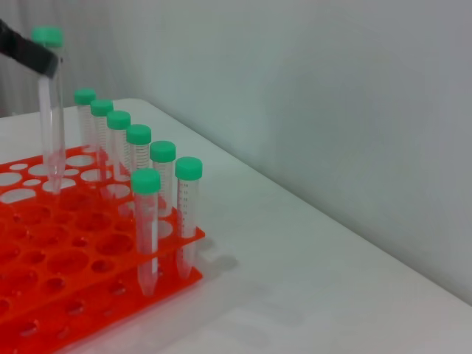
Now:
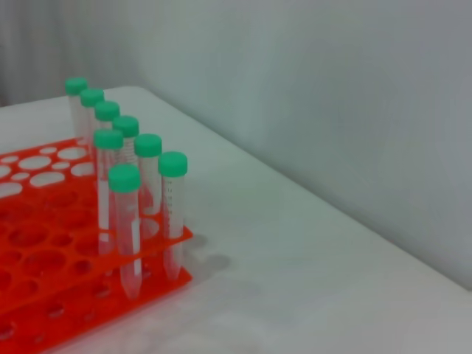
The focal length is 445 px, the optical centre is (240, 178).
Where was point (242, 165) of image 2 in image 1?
[242, 172]
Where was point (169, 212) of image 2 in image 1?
[184, 213]
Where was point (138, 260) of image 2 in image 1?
[155, 259]
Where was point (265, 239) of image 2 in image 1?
[269, 241]
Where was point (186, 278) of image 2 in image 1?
[197, 276]
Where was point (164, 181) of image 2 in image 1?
[180, 184]
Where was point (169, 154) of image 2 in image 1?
[184, 159]
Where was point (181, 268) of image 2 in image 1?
[192, 267]
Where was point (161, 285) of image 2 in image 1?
[173, 283]
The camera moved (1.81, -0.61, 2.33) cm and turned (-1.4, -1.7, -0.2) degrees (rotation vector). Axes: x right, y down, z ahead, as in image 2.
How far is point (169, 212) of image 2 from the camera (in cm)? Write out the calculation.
In image 1: (184, 213)
Lens distortion: small
With the camera's turn undone = (184, 213) rotated by (1.4, 1.7, 0.2) degrees = (197, 202)
Disparity in x = 197 - 169 = 28 px
Pixels from centre = 197 - 240 = -43 px
Depth = (focal length * move right - pixels from centre * move ahead) / disparity = (445 * 1.81 - (-43) * 2.33) / 28 = (805.45 - (-100.19)) / 28 = 905.64 / 28 = 32.3 cm
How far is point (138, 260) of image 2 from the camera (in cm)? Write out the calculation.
In image 1: (155, 259)
Lens distortion: small
With the camera's turn undone = (155, 259) rotated by (1.4, 1.7, 0.2) degrees = (169, 247)
Disparity in x = 169 - 138 = 31 px
Pixels from centre = 169 - 240 = -71 px
Depth = (focal length * move right - pixels from centre * move ahead) / disparity = (445 * 1.81 - (-71) * 2.33) / 31 = (805.45 - (-165.43)) / 31 = 970.88 / 31 = 31.3 cm
